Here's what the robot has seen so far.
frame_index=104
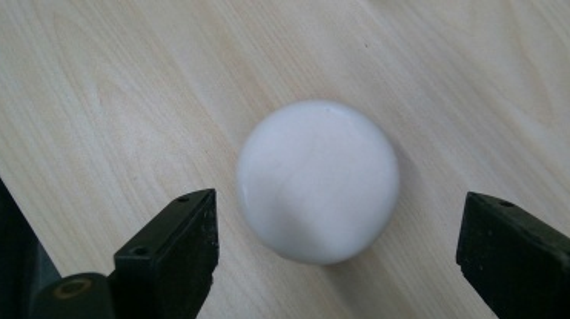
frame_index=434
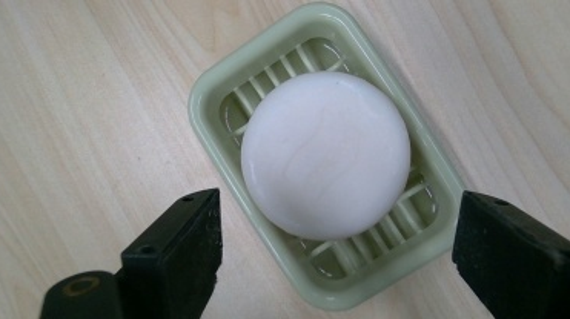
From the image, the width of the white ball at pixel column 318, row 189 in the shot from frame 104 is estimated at 62 mm.
